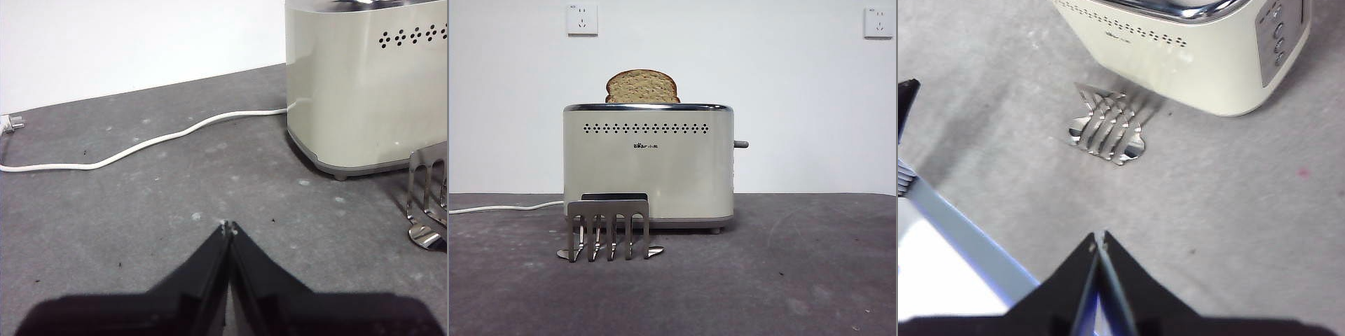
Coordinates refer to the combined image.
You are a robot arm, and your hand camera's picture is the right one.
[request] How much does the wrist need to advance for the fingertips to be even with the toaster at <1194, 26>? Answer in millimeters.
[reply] 197 mm.
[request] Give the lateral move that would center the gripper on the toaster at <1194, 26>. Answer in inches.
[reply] Right 2.7 in.
